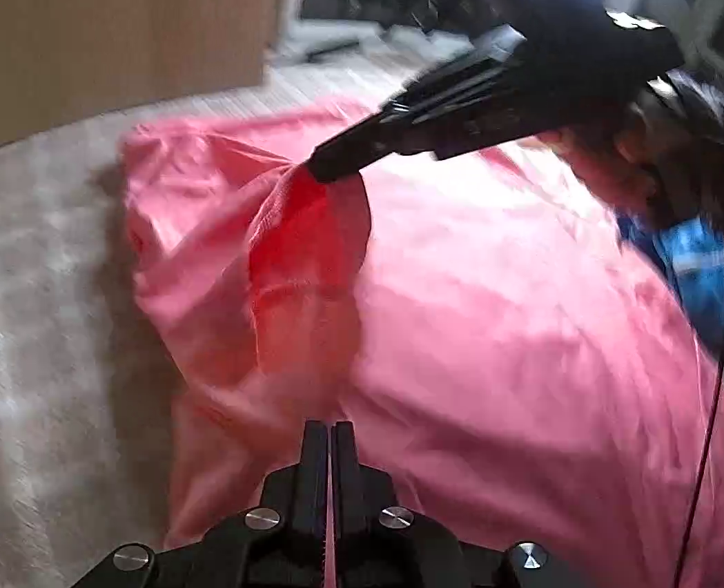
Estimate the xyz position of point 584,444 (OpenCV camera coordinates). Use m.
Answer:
(0.126, 0.081, 0.203)

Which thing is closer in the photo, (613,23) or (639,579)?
(613,23)

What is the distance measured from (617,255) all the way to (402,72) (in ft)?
1.095

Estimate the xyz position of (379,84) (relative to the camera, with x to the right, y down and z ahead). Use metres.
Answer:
(0.023, -0.237, 0.439)

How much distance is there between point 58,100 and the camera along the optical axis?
0.258m

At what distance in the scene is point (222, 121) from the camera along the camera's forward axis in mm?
305

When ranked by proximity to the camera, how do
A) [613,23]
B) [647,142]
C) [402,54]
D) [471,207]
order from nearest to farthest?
[613,23] → [647,142] → [471,207] → [402,54]

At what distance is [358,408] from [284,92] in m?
0.316

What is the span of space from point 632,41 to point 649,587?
263mm

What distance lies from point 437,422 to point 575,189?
0.337 meters

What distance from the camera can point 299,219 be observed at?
0.190 metres

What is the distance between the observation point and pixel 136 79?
293 mm

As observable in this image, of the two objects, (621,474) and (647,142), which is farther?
(621,474)

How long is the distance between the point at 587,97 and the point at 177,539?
217mm

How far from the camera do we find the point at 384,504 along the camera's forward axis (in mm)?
81

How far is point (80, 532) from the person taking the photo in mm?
119

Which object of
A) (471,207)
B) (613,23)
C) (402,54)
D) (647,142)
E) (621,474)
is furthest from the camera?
(402,54)

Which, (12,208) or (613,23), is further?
(12,208)

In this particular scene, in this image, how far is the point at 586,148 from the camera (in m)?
0.163

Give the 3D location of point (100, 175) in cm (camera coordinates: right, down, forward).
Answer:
(-18.1, -8.6, 24.8)

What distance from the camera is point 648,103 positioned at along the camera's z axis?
0.131 m

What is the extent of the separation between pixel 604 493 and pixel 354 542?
0.189 meters

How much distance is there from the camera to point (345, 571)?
6.4 centimetres
